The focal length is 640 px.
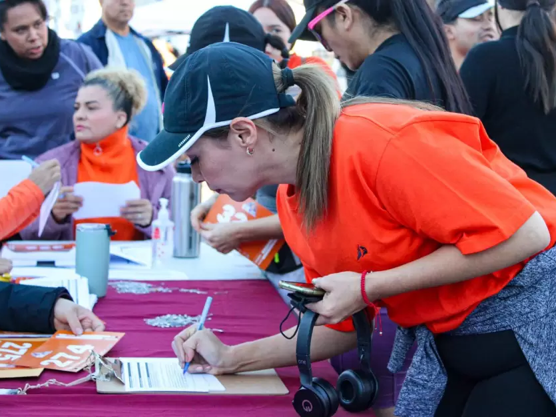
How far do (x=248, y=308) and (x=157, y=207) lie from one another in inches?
44.2

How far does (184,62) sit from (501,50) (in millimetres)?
1513

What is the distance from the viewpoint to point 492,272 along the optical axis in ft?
3.58

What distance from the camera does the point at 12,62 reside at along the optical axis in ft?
10.3

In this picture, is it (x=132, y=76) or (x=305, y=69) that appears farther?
(x=132, y=76)

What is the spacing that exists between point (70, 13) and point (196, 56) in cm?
547

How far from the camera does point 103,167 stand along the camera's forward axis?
9.44 feet

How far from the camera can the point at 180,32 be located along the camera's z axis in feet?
23.4

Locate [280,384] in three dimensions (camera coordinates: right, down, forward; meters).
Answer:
(0.01, 0.37, 1.35)

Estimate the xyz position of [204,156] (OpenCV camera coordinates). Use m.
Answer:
(-0.14, -0.10, 1.19)

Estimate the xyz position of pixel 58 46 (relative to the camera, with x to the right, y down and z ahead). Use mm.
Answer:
(-1111, -820, 3266)

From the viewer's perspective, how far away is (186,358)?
138cm

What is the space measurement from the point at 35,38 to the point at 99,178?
823mm

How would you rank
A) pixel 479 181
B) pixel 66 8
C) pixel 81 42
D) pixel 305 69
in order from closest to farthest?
1. pixel 479 181
2. pixel 305 69
3. pixel 81 42
4. pixel 66 8

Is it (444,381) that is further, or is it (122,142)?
(122,142)

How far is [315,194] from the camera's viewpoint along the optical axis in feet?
3.82

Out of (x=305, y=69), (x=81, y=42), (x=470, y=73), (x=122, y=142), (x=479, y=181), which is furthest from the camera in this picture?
(x=81, y=42)

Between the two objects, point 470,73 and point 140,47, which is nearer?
point 470,73

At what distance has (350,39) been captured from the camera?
1.82 meters

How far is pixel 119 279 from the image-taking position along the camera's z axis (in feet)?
7.08

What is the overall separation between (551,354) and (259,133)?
650mm

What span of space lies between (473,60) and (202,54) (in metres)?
1.47

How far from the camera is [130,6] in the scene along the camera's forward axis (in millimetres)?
3736
